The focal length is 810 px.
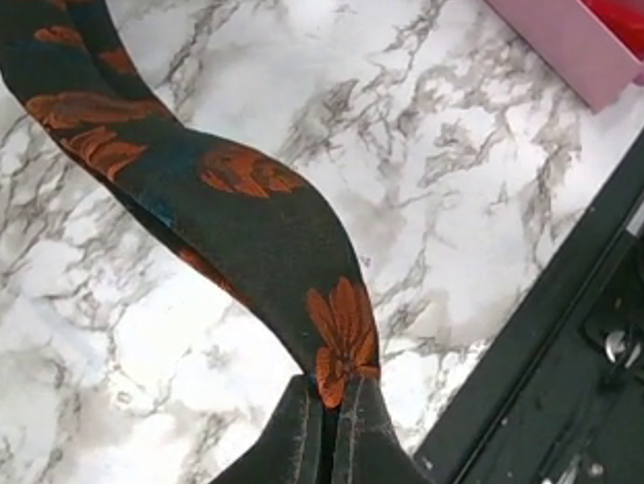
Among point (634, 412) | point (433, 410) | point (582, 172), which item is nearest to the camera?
point (433, 410)

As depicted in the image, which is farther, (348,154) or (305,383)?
(348,154)

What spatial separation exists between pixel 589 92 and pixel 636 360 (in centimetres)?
23.7

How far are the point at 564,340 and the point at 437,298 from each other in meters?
0.104

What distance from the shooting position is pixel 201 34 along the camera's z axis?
0.626m

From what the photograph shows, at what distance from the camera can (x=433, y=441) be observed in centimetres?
54.2

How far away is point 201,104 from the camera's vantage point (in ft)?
1.970

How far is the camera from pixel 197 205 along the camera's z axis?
6.60 inches

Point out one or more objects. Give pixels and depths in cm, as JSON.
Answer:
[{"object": "pink box", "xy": [582, 1], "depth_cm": 66.3}]

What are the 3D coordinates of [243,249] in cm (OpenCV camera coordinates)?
(-1.5, 0.2, 15.5)

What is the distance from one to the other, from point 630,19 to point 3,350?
1.731 ft

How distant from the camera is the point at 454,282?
596mm

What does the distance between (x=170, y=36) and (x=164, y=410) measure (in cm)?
28.1

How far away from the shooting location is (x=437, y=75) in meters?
0.669

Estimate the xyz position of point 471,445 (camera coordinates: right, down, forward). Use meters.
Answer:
(0.103, 0.141, 0.549)

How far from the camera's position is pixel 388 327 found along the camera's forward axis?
0.567 meters

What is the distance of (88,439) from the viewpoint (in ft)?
1.599

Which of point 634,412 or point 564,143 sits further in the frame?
point 564,143
